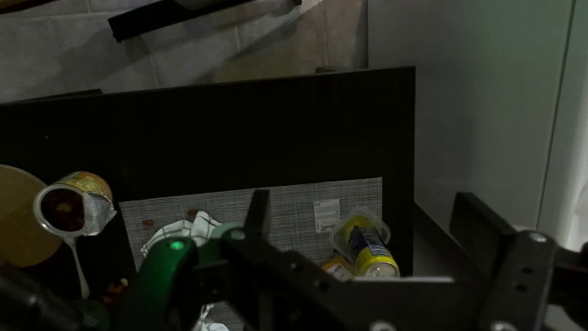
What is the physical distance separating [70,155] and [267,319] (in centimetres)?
56.2

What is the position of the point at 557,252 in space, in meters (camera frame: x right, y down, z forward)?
(0.087, 0.029, 0.111)

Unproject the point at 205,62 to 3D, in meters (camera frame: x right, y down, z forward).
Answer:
(-0.318, -0.370, 1.224)

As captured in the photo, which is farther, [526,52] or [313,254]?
[313,254]

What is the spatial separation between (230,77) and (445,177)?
83.7 centimetres

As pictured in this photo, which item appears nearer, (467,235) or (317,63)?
(467,235)

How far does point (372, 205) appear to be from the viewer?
600 millimetres

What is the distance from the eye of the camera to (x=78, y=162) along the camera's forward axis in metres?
0.54

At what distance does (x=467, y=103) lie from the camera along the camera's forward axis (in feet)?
2.06

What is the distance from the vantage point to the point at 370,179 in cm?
58.4

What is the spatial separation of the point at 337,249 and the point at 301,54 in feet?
2.79

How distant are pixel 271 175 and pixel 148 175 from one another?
0.656 feet

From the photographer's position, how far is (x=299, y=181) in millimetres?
576

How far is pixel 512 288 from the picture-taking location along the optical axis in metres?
0.08

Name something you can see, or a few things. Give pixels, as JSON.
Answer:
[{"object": "clear tub", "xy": [339, 232]}]

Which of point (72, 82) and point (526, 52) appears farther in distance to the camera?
point (72, 82)

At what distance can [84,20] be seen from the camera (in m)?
1.15

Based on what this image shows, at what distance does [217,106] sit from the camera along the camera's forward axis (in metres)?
0.53
